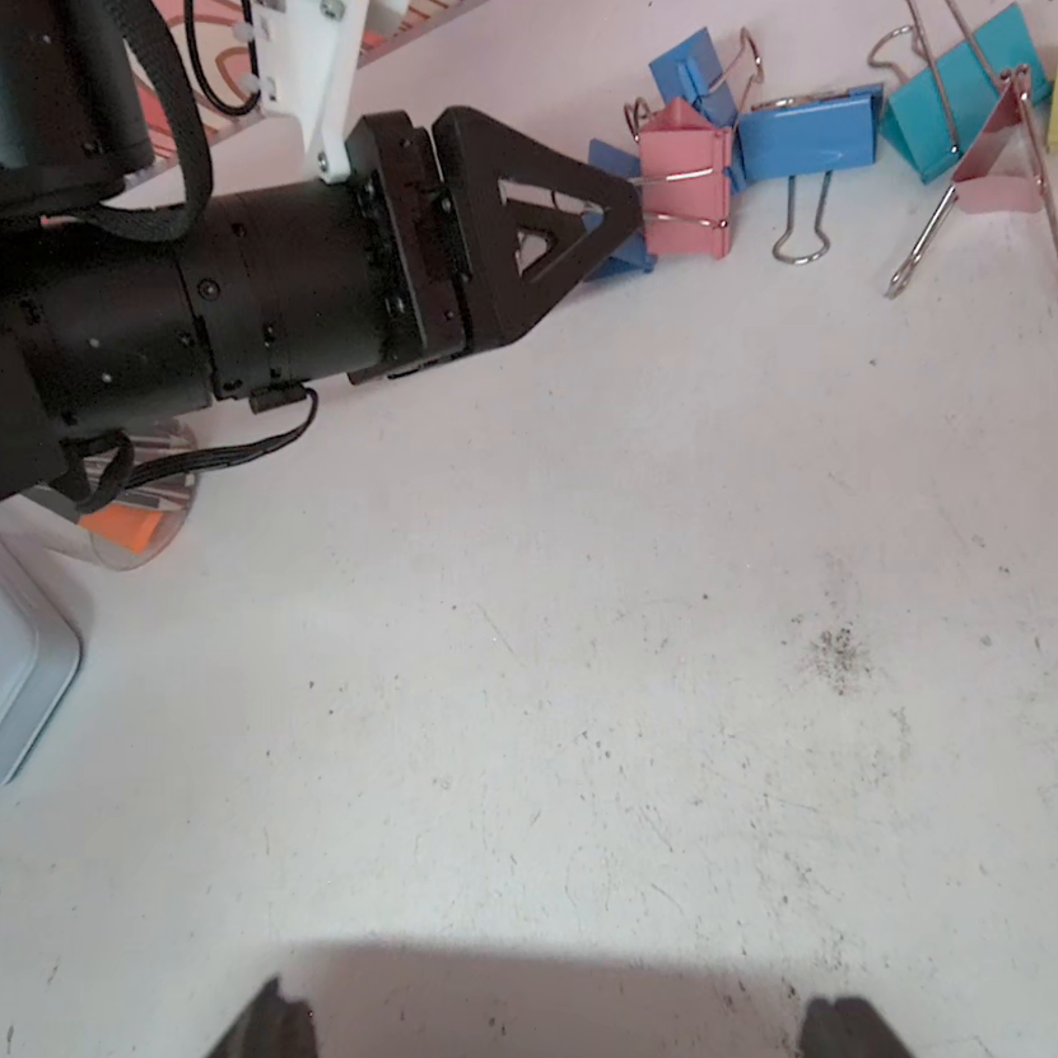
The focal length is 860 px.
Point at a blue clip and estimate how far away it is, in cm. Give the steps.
Location: (805, 135)
Endpoints: (738, 147), (876, 124)
Span in the image = sqrt((876 - 738)^2 + (147 - 124)^2) = 140 px
Real span: about 5.3 cm
Distance = focal length * real span / span in the image = 860 * 5.3 / 140 = 32.6 cm
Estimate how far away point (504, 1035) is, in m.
0.30
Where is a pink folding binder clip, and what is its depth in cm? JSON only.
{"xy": [685, 152], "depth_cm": 33.2}
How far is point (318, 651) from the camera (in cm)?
38.8
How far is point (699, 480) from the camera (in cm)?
33.6
